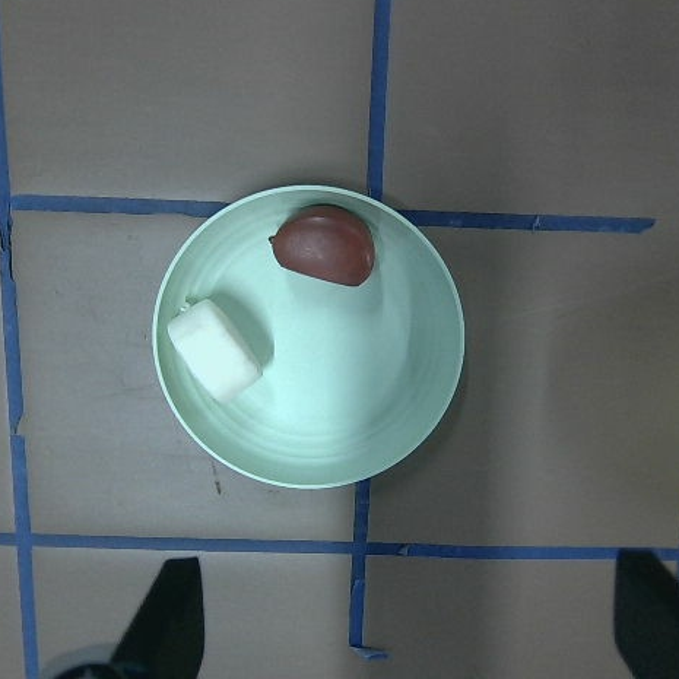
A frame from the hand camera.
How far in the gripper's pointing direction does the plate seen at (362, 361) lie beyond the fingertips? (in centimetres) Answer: roughly 30.4 cm
